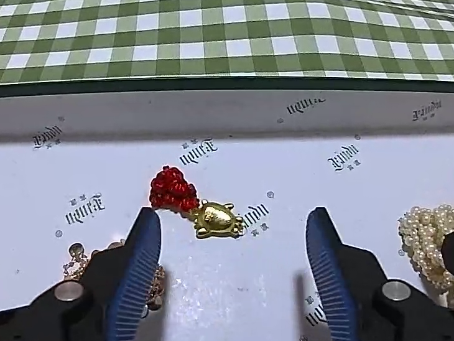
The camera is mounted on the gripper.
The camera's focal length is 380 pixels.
The red bead ornament near (170, 191) has a width of 2 cm.
The red bead ornament near (170, 191) appears at a camera distance of 15 cm.
The vector from the shallow white-lined tray near (22, 177) to the green-and-white checked cloth near (49, 37) has a length of 11 cm.
